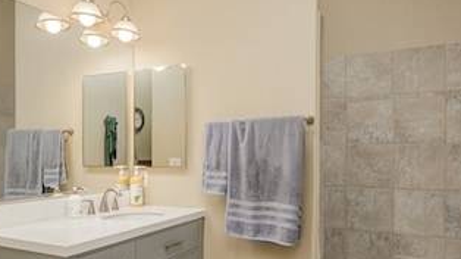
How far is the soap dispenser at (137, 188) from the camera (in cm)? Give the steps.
Edges: (137, 165), (136, 207)
Physical size ≈ 26.2 cm
Size in the image = √((137 − 136)² + (207 − 165)²) = 42 px
Focal length ≈ 370 px
Depth = focal length × physical size ÷ size in the image = 370 × 26.2 ÷ 42 = 230.8 cm
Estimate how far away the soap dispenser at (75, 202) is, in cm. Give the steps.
Edges: (75, 186), (75, 218)
Physical size ≈ 16.8 cm
Size in the image = 218 − 186 = 32 px
Depth = focal length × physical size ÷ size in the image = 370 × 16.8 ÷ 32 = 194.2 cm
